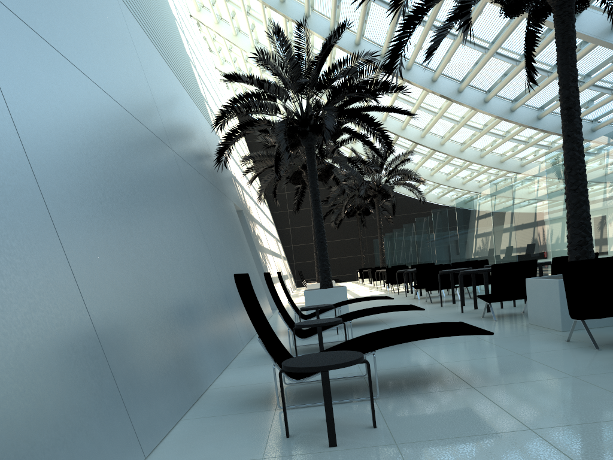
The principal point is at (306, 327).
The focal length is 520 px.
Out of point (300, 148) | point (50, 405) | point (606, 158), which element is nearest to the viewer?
point (50, 405)

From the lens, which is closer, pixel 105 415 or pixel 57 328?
pixel 57 328

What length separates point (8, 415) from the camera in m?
2.25

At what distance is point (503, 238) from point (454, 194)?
2517 cm

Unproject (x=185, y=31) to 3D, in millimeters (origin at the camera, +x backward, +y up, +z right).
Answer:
(-18128, 10266, -4190)

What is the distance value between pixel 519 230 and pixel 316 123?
5228 millimetres

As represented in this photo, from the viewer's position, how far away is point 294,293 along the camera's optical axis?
28.1 metres

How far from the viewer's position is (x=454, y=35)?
48.6ft

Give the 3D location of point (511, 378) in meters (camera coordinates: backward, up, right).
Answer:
(-4.45, -0.44, 1.75)

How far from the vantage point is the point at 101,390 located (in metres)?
3.16

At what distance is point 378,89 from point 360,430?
10.5 m

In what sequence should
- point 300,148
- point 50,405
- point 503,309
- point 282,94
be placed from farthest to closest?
point 300,148 > point 282,94 > point 503,309 > point 50,405

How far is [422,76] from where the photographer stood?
17740mm

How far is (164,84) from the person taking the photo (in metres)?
9.51

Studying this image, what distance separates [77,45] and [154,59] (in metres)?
4.83

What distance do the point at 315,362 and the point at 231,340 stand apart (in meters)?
4.35

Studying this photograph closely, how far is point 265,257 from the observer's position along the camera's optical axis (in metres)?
18.8

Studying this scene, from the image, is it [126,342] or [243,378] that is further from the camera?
[243,378]

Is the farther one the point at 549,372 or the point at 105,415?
the point at 549,372

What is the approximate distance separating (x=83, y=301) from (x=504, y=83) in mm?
16477

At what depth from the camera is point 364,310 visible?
24.5 feet

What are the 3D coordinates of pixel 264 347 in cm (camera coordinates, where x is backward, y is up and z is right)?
(-425, -16, -34)

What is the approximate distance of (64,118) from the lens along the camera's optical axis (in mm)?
4093
